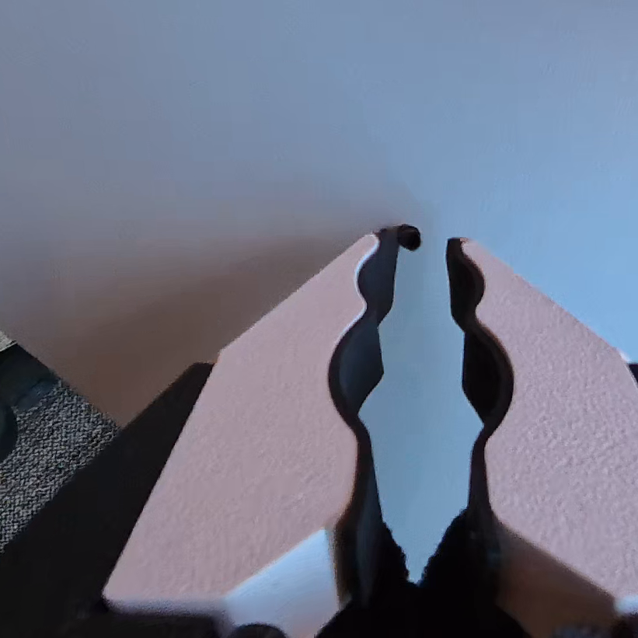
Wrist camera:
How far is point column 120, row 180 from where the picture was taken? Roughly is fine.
0.17m
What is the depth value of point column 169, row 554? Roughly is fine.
0.07m
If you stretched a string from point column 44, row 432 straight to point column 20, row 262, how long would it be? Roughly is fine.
0.91m
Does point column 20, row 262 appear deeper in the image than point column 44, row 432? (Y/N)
N
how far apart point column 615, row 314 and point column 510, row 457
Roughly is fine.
0.11m
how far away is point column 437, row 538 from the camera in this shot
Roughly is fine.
0.18m
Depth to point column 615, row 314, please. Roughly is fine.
0.16m
